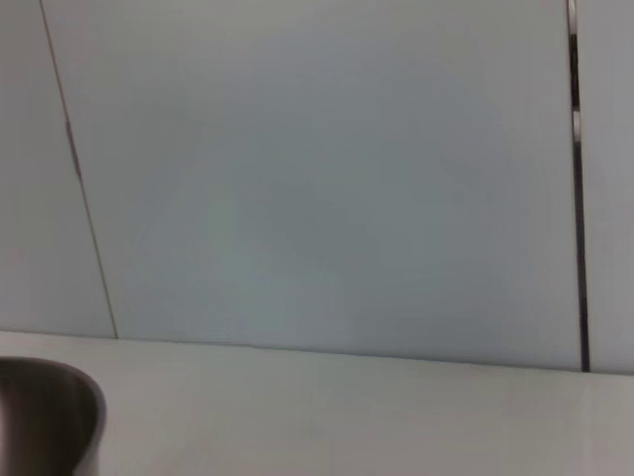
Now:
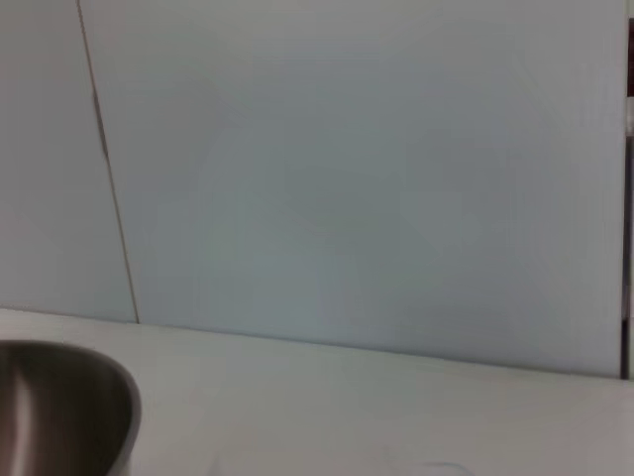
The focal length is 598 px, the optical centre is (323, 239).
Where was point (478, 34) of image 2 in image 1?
[433, 49]
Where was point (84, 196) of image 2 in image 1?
[58, 215]
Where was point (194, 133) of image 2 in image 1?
[165, 150]
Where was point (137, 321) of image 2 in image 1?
[115, 337]
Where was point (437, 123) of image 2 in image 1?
[398, 134]
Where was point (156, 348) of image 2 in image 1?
[134, 362]
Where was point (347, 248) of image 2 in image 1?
[318, 257]
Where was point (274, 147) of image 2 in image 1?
[244, 161]
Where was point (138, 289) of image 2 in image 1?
[115, 304]
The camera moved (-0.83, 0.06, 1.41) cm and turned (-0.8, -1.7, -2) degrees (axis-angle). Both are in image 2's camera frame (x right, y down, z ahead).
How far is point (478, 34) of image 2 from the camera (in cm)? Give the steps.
Same point in image 1: (433, 49)
Lens distortion: small
Corrected for the turn = (433, 49) rotated by (0.8, 1.7, 2) degrees = (459, 43)
Shift in x = 459 - 478 = -19 px
Pixels from centre = 459 - 323 = 136 px
Depth = (focal length × move right - pixels from centre × move ahead) / shift = (598 × (-0.83) - 136 × 1.41) / (-19) = (-496.34 - 191.76) / (-19) = -688.1 / (-19) = 36.2 cm
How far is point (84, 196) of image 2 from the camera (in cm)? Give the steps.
Same point in image 1: (58, 215)
Lens distortion: small
Corrected for the turn = (58, 215) rotated by (0.8, 1.7, 2) degrees = (80, 198)
Shift in x = 80 - 84 = -4 px, too small to triangulate
Depth by eye ≈ 55.4 cm
